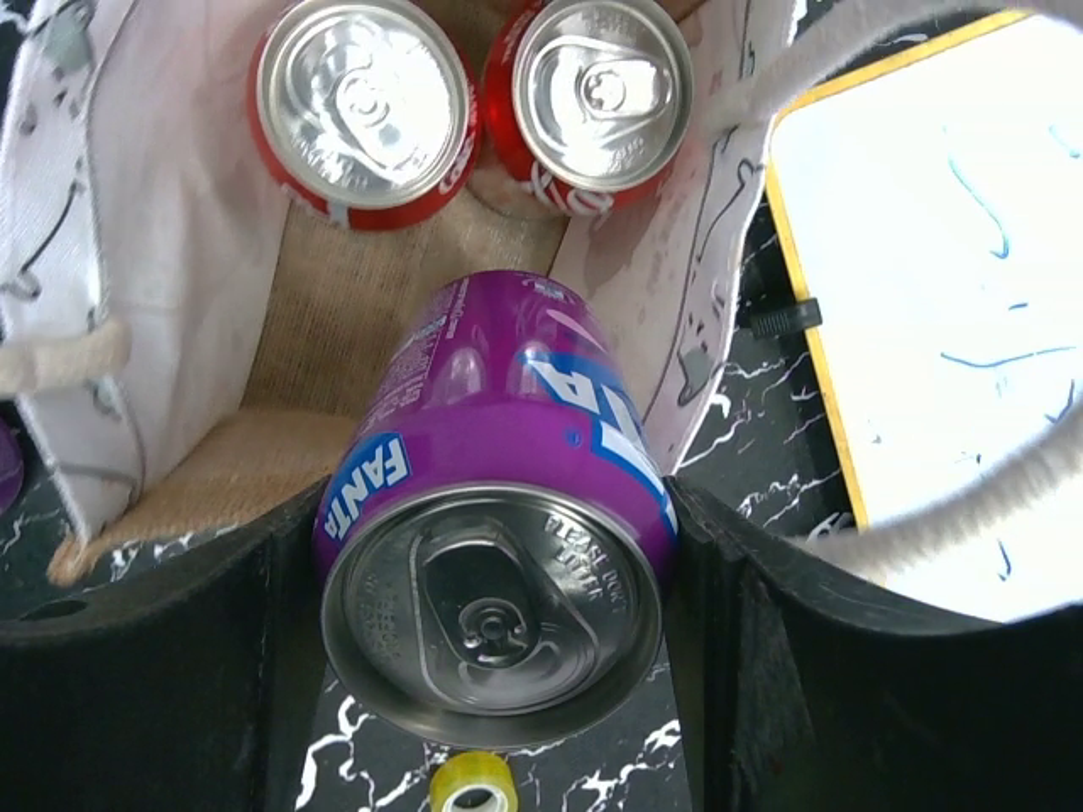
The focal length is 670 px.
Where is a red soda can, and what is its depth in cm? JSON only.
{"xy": [362, 97], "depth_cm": 17.4}
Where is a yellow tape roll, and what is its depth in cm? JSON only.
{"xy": [476, 782], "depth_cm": 35.2}
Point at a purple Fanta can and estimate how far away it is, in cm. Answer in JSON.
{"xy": [498, 523], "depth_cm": 9.7}
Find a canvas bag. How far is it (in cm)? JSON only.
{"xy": [153, 317], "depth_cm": 18.2}
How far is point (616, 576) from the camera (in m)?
0.102
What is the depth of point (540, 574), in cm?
10.1
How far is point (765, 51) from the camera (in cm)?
15.8
